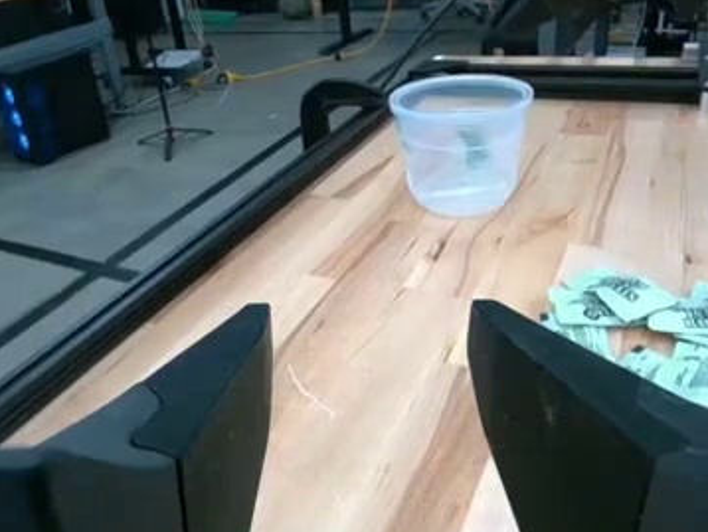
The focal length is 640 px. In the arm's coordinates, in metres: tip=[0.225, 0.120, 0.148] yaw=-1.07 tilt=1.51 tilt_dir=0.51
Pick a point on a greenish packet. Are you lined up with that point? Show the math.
Greenish packet: pixel (473, 155)
Going straight down, the gripper lands: below the picture
Error right in the picture: about 0.088 m
Error up in the picture: about 0.343 m
Picture right, in the arm's axes = (cos(yaw), sin(yaw)) = (cos(-1.07), sin(-1.07)) = (0.480, -0.877)
Picture up, in the arm's axes = (-sin(yaw), cos(yaw)) = (0.877, 0.480)
Move = error right * picture right + error up * picture up = 0.088 * (0.480, -0.877) + 0.343 * (0.877, 0.480) = (0.343, 0.087) m
Target = tip + move = (0.225, 0.120) + (0.343, 0.087) = (0.568, 0.207) m
Length of the move = sqrt(0.343^2 + 0.087^2) = 0.354 m
Lined up (within 0.02 m)? 0.354 >= 0.02, so no
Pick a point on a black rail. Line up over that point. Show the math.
Black rail: pixel (256, 198)
Going straight down, the gripper lands: below the picture
Error right in the picture: about -0.078 m
Error up in the picture: about 0.394 m
Picture right, in the arm's axes = (cos(yaw), sin(yaw)) = (cos(-1.07), sin(-1.07)) = (0.480, -0.877)
Picture up, in the arm's axes = (-sin(yaw), cos(yaw)) = (0.877, 0.480)
Move = error right * picture right + error up * picture up = -0.078 * (0.480, -0.877) + 0.394 * (0.877, 0.480) = (0.308, 0.258) m
Target = tip + move = (0.225, 0.120) + (0.308, 0.258) = (0.533, 0.378) m
Length of the move = sqrt(0.308^2 + 0.258^2) = 0.402 m
Lined up to begin with (within 0.02 m)? 0.402 >= 0.02, so no
